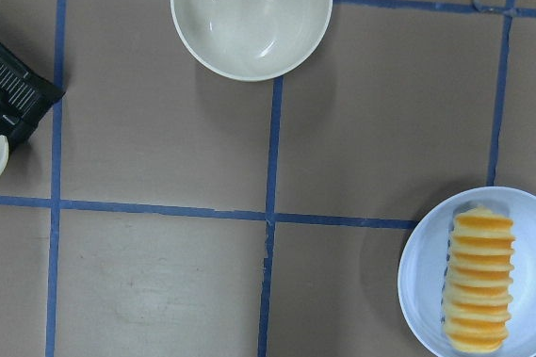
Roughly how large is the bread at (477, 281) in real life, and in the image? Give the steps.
True size ≈ 15.6 cm
Opposite edges: (475, 352), (481, 207)
Size in the image = √((481 - 475)² + (352 - 207)²) = 145 px
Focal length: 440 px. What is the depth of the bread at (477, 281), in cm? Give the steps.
Distance from the camera = focal length · true size / size in the image = 440 · 15.6 / 145 = 47.3 cm
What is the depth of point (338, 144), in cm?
48.4
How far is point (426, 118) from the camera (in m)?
0.48
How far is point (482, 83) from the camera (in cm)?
47.9
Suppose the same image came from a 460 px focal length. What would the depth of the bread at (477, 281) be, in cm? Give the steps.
Distance from the camera = focal length · true size / size in the image = 460 · 15.6 / 145 = 49.5 cm
